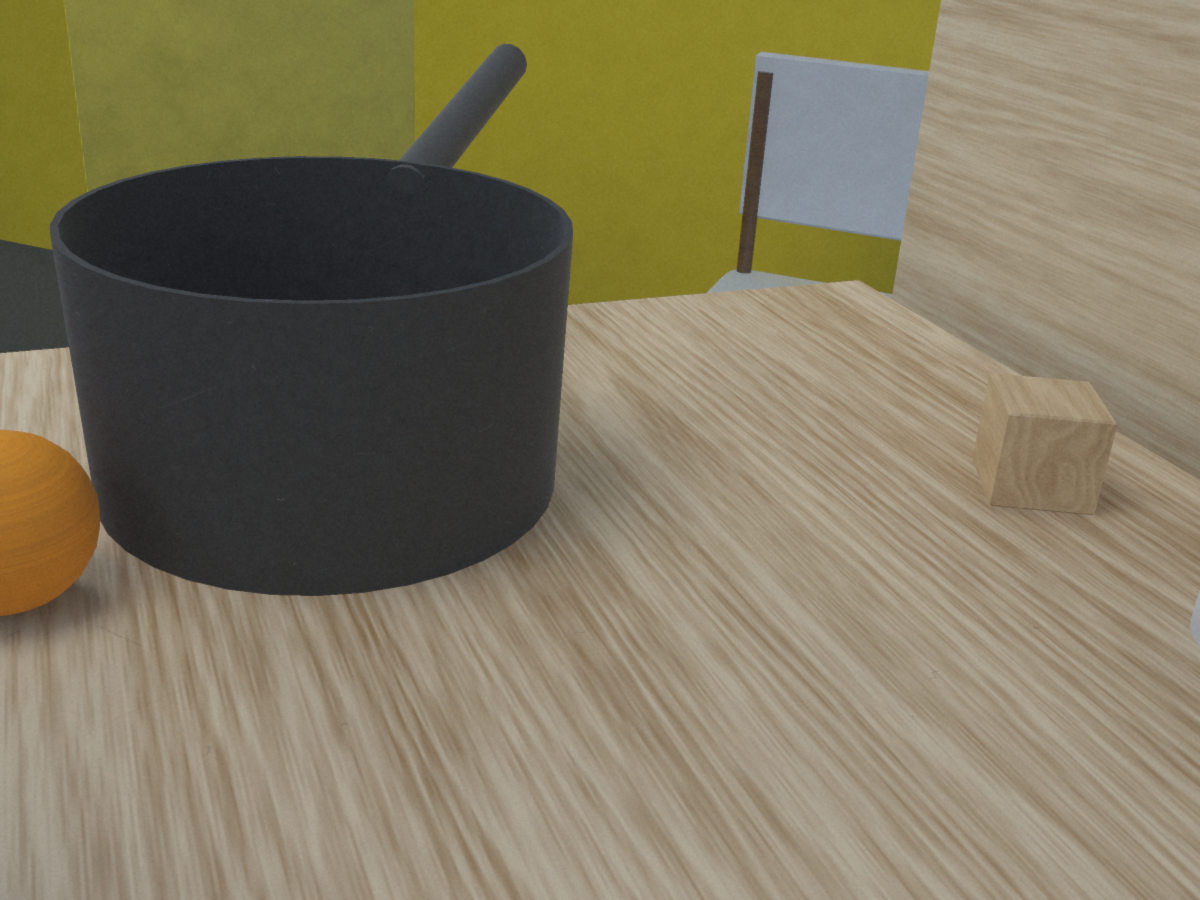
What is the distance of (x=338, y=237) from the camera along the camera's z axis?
0.61m

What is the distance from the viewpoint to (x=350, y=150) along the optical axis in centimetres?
193.2

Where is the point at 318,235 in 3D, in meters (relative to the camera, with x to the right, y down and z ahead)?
(-0.133, -0.102, 0.606)

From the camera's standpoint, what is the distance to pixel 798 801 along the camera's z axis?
1.268 ft

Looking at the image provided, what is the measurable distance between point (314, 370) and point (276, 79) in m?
1.55

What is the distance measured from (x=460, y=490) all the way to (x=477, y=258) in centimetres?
15.8

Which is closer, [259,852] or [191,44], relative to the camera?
[259,852]

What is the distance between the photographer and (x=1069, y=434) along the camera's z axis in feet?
1.79

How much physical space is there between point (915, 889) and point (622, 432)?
29.8 centimetres

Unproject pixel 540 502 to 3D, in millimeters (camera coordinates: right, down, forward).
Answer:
(-25, 22, 529)

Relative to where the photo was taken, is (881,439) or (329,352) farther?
(881,439)

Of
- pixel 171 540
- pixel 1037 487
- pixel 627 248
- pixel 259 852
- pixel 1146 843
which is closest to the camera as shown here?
pixel 259 852

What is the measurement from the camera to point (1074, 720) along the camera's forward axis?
43.0cm

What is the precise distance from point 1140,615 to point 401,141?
5.382 feet

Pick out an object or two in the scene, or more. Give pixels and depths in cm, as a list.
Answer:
- block (1043, 444): 55.0 cm

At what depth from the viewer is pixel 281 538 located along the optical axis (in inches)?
18.09

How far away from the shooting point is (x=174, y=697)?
0.41 m

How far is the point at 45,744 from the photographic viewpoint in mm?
390
